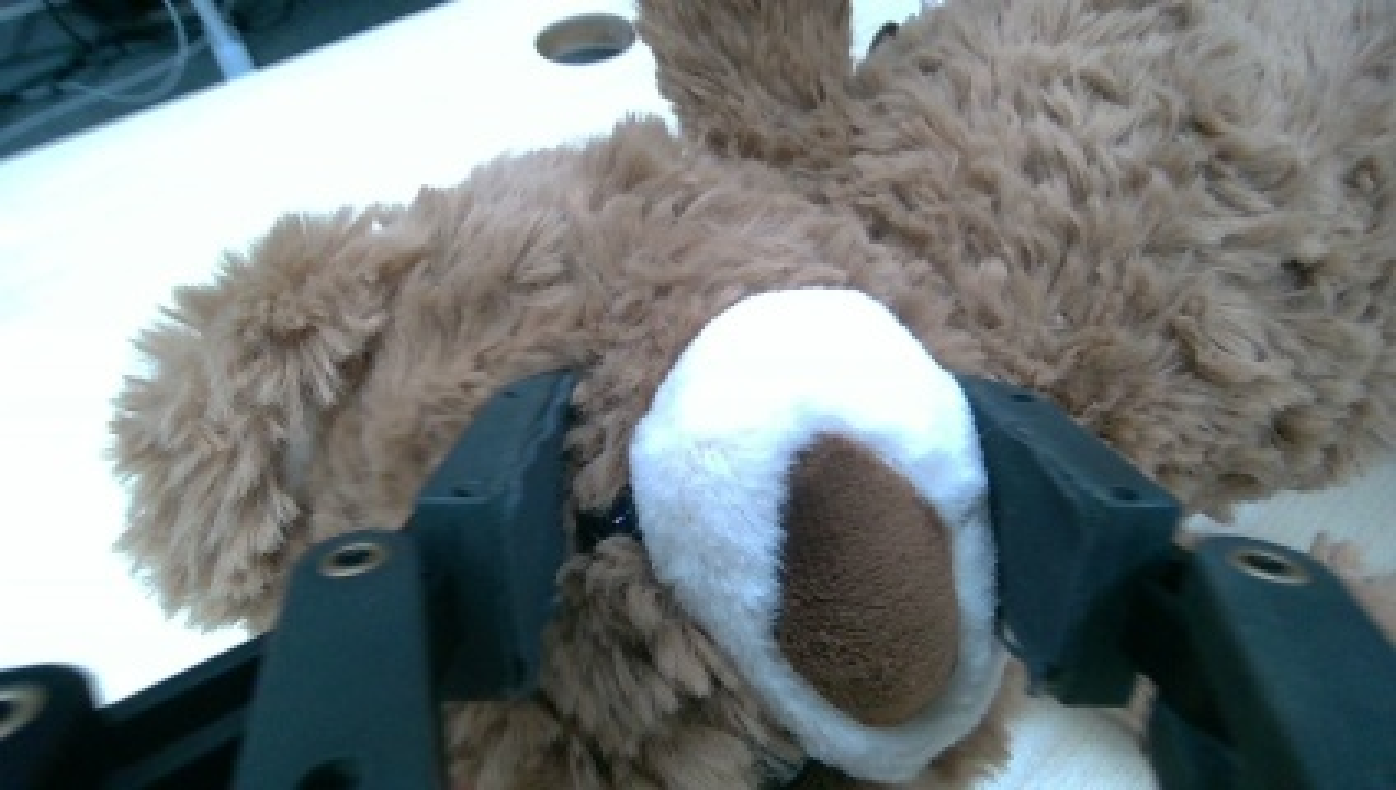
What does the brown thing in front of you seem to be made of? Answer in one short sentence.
It seems to be made of soft, shaggy plush fabric.
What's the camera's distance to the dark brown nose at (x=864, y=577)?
3.1 inches.
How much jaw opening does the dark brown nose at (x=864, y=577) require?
0.7 inches.
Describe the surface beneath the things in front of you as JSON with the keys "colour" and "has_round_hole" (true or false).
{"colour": "white", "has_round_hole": true}
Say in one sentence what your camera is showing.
Two dark gripper fingers are on either side of the white muzzle of a brown, fluffy stuffed animal lying on a pale surface.
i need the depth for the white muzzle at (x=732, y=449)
3.6 inches.
